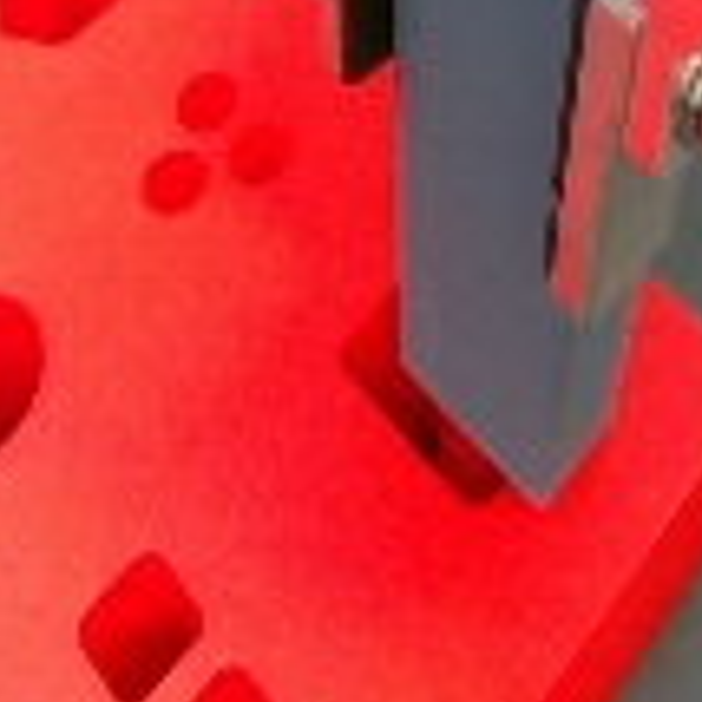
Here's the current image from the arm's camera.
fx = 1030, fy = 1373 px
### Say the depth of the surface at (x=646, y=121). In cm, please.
The camera is 11.9 cm from the surface at (x=646, y=121).

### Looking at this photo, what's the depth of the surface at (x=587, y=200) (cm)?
13.1 cm from the camera.

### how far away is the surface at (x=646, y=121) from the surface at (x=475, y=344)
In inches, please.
I'd say 2.4 in.

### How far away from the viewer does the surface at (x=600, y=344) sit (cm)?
It's about 16.4 cm away.

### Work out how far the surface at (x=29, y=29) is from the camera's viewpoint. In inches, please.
Maybe 11.5 in.

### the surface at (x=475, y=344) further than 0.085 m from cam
Yes

